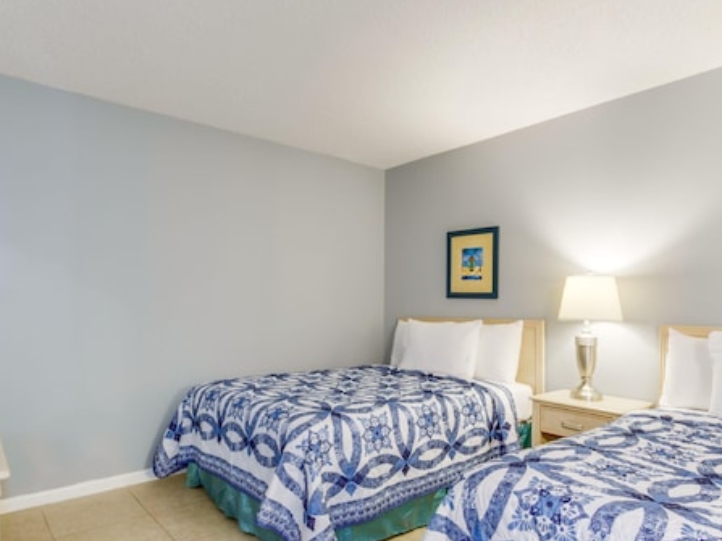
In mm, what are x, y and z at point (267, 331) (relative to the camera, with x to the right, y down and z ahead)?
(-725, 481, 3879)

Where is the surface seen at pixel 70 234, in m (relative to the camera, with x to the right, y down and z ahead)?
(-1.76, -0.21, 3.08)

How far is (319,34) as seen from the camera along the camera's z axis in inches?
95.2

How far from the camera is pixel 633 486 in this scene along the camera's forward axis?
1381 mm

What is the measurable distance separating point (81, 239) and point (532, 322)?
9.83 ft

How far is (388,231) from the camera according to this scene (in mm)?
4711

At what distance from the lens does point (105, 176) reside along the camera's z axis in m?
3.22

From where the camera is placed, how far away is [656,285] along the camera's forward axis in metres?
2.88

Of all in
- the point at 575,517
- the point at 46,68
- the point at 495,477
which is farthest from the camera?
the point at 46,68

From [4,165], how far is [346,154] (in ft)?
7.86

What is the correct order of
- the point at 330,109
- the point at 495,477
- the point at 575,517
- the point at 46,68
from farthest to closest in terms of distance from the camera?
the point at 330,109 > the point at 46,68 > the point at 495,477 > the point at 575,517

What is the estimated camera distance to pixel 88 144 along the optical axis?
3.17m

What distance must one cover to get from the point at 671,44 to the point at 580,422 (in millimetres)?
1995

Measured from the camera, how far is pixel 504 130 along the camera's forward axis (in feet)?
12.0

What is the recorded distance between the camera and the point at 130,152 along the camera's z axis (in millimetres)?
3321

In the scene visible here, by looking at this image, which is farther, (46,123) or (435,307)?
(435,307)

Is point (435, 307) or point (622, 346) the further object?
point (435, 307)

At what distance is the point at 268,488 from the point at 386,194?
3.16 metres

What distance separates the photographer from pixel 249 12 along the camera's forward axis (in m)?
2.24

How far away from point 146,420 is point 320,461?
5.44 ft

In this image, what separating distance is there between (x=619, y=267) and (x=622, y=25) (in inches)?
55.9

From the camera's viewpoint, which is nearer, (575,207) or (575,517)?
(575,517)

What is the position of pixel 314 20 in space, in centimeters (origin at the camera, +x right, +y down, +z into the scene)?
(-21, -113, 230)
